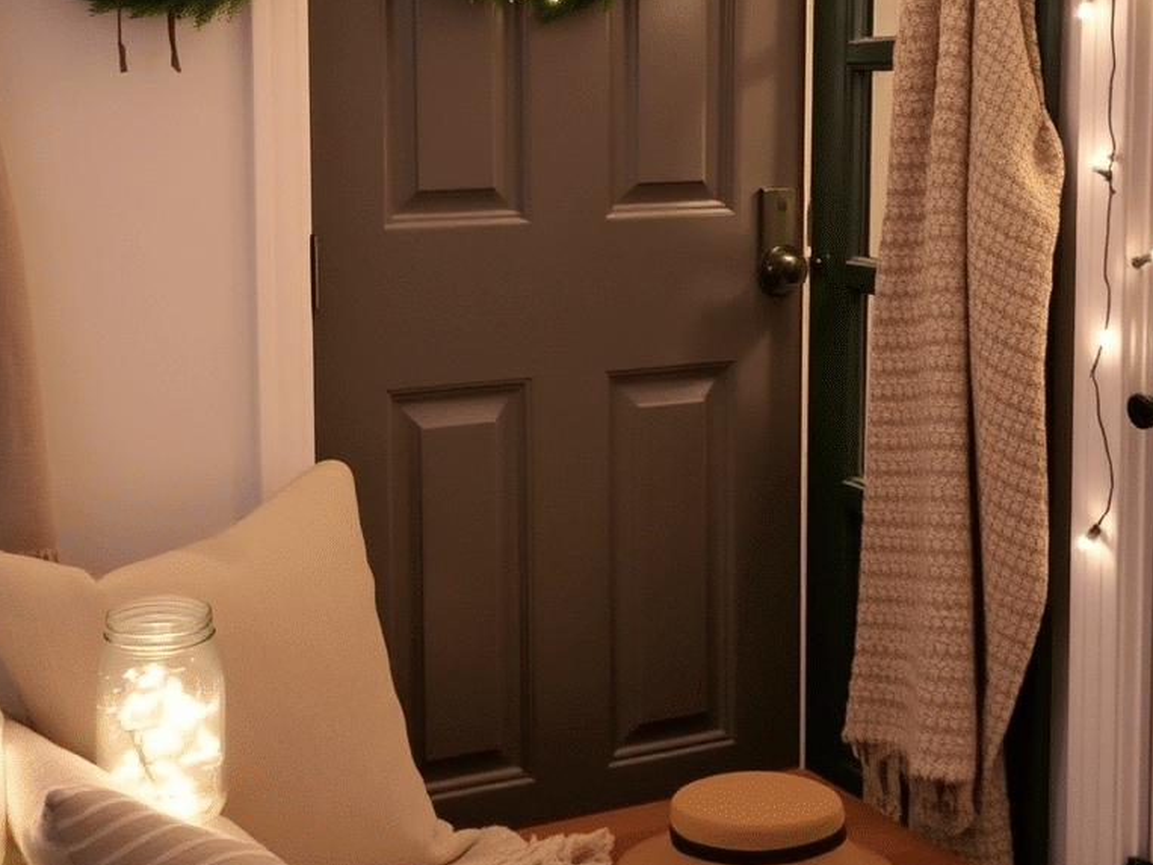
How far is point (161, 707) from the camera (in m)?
1.79
